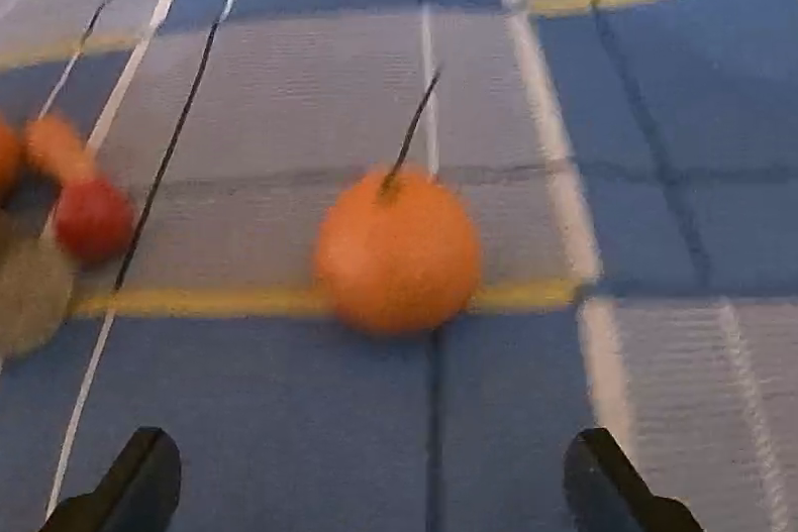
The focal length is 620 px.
<question>If a push sent the orange at (397, 249) sliding away from the small red fruit at (94, 222), which direction would it head from the camera's viewpoint, right or left?</question>
<answer>right</answer>
<question>Scanning the photo from left to right, which object comes up first: the small red fruit at (94, 222) or the orange at (397, 249)?</question>
<answer>the small red fruit</answer>
